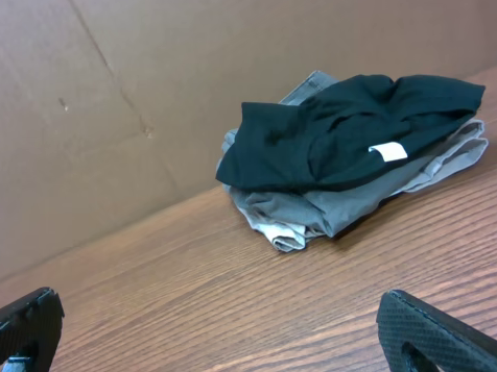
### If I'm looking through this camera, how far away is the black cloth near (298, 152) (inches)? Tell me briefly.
It's roughly 15.2 inches from the lens.

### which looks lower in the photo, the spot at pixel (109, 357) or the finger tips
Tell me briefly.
In the photo, the spot at pixel (109, 357) appears lower than the finger tips.

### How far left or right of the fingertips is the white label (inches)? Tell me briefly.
Maybe 7.2 inches to the right.

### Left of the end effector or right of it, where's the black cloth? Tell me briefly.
Looks like right.

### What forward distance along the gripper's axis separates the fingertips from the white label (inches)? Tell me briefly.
About 10.6 inches.

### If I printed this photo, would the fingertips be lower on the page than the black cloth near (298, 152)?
Yes.

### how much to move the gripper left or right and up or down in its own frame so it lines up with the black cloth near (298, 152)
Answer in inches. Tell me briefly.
Go 3.4 inches to the right and 2.3 inches down.

